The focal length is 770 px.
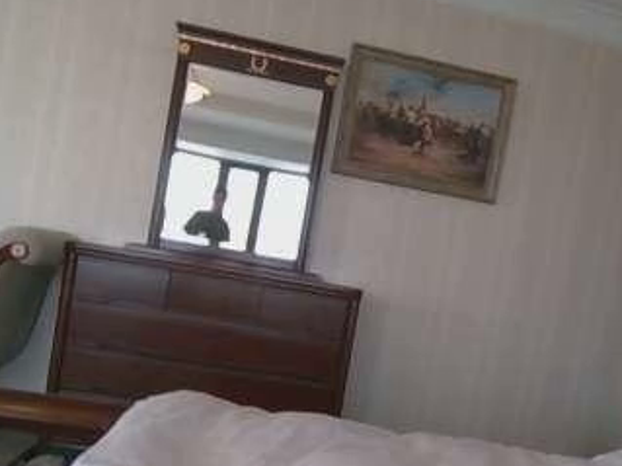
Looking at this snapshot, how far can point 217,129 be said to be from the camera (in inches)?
141.55

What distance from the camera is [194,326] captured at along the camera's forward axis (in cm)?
312.1

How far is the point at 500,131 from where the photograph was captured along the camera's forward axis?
3694mm

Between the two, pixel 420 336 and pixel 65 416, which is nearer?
pixel 65 416

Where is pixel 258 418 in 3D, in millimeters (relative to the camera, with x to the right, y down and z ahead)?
(-103, 367, 1523)

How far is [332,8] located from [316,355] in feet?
5.292

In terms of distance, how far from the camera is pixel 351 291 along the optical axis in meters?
3.155

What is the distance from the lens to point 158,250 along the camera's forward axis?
325.4 cm

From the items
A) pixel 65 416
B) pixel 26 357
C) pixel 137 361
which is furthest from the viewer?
pixel 26 357

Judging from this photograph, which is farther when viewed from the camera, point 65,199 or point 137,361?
point 65,199

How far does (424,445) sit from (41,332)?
2.385m

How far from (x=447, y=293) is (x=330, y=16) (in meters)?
1.390

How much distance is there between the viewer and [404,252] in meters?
3.664

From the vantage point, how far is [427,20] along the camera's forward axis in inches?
145.55

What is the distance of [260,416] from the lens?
1.548m

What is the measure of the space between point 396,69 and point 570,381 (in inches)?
68.46

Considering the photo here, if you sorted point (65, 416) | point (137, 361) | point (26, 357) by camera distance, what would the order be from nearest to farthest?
point (65, 416) → point (137, 361) → point (26, 357)

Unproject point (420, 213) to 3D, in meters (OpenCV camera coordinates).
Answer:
(0.523, -0.091, 3.671)

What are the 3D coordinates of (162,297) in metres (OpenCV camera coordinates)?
(-0.572, 0.259, 3.124)

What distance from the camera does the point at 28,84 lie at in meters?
3.598

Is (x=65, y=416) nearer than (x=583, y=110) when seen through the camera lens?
Yes

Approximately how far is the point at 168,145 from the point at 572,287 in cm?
201.4

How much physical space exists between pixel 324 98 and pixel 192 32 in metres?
0.628
